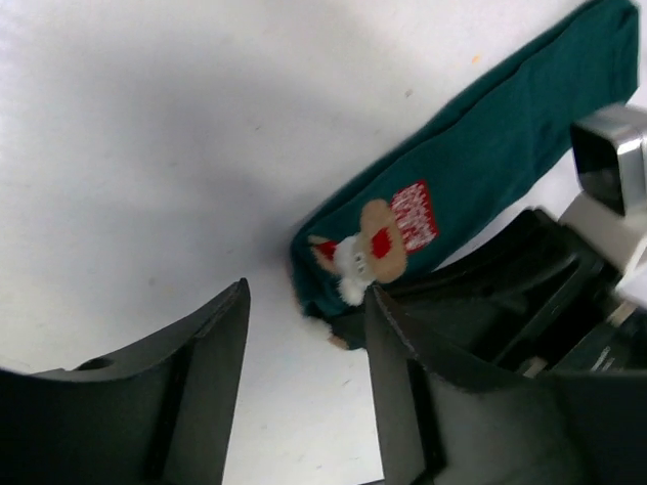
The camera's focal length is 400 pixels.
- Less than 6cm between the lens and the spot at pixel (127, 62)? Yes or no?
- no
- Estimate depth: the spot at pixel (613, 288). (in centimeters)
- around 17.6cm
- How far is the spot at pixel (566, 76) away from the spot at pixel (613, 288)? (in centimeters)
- around 12.8cm
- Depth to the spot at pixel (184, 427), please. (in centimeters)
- around 8.0cm
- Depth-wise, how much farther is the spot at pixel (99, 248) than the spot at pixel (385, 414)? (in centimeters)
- around 5.3cm
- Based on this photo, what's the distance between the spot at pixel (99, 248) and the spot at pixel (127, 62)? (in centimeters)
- around 6.8cm
